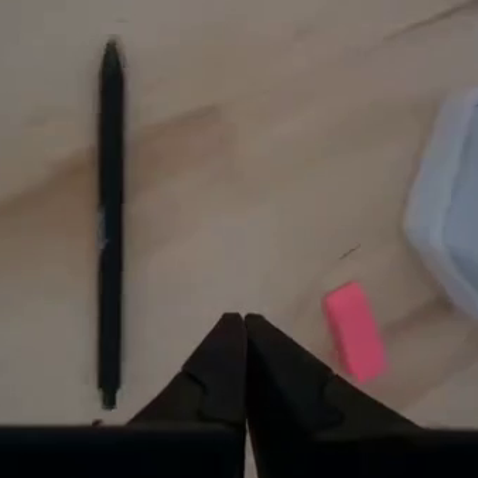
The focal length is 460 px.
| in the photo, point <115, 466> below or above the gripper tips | below |
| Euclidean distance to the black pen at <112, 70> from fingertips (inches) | 4.8 |
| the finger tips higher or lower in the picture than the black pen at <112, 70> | lower |
